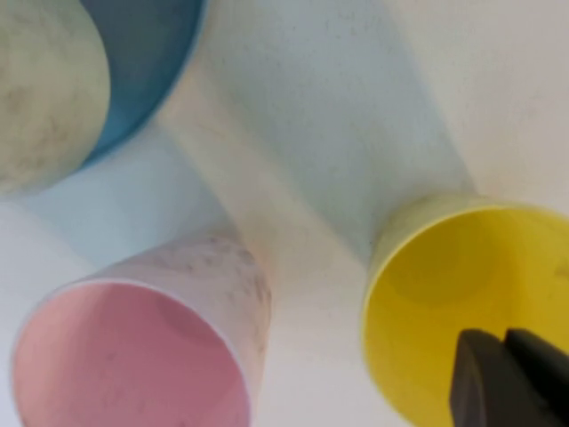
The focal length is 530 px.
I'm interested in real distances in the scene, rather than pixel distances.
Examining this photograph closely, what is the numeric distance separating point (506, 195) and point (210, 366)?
152 mm

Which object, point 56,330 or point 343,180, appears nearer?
point 56,330

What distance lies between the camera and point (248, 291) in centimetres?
20.0

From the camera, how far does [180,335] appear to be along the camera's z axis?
0.792 ft

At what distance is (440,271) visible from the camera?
0.247 metres

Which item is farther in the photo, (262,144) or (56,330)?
(262,144)

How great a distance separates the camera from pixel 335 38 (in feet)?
0.766

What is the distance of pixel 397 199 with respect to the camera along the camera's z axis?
0.799 ft

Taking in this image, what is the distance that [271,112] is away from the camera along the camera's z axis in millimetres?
238

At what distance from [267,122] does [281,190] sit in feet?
0.103

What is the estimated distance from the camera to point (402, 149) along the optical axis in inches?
9.46

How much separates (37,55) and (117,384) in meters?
0.112

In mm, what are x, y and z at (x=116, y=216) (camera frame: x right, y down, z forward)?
(-75, -5, 245)

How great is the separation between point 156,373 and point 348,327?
92 mm

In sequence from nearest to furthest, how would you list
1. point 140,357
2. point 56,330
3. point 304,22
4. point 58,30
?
point 58,30
point 56,330
point 140,357
point 304,22

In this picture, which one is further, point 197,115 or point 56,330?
point 197,115

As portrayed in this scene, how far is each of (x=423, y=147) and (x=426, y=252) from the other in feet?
0.157

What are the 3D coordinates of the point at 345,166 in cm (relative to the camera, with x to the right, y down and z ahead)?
(3.0, -2.8, 24.2)

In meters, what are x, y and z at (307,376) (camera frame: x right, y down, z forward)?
(0.013, 0.072, 0.257)

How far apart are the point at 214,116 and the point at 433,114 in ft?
0.319

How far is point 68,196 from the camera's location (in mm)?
244

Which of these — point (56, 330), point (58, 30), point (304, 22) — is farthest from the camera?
point (304, 22)

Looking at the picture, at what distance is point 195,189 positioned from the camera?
243 mm
